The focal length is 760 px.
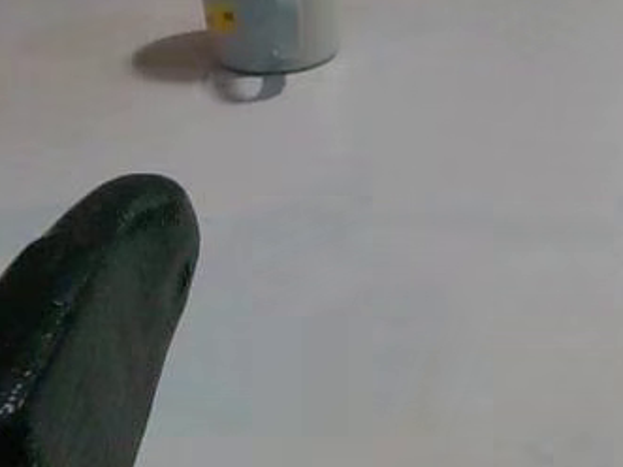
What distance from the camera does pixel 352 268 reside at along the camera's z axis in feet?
0.853

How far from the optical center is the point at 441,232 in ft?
0.898

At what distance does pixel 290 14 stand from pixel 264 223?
0.467 feet

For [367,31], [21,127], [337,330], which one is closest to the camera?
[337,330]

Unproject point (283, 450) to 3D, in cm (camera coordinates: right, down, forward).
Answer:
(-0.6, 5.5, 20.0)

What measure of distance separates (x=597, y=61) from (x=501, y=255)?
7.65 inches

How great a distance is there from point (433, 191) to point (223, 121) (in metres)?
0.118

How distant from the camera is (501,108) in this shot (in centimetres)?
35.6

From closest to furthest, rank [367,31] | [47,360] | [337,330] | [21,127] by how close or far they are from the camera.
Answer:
[47,360]
[337,330]
[21,127]
[367,31]

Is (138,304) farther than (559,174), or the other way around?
(559,174)

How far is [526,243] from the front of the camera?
10.39 inches

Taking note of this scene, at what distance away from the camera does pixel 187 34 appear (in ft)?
1.543

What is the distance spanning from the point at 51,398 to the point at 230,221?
22.6cm

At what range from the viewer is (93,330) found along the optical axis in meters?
0.073

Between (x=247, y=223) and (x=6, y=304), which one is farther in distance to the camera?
(x=247, y=223)

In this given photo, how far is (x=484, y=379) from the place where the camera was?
21.4 cm

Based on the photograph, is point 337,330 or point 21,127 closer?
point 337,330

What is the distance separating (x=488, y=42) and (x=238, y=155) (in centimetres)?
18.4

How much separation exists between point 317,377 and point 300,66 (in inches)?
8.99

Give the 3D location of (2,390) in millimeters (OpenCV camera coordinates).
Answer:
(-24, 12, 62)

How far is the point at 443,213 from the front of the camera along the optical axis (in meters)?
0.284

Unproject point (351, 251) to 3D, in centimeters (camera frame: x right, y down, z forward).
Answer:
(1.5, 0.6, 26.8)

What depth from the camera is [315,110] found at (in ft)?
1.204
